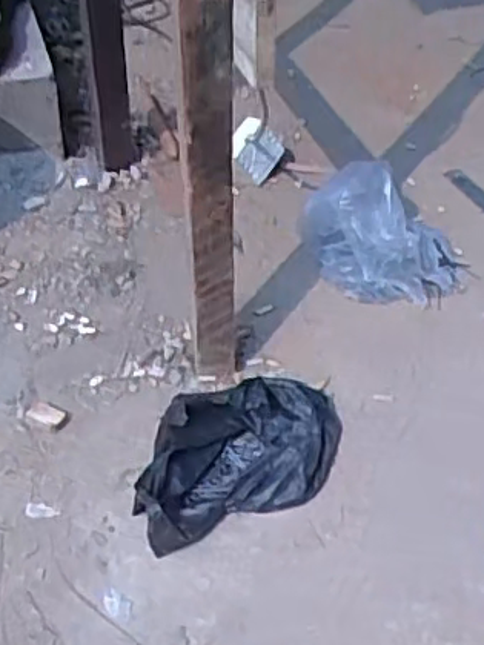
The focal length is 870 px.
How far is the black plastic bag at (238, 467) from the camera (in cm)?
116.0
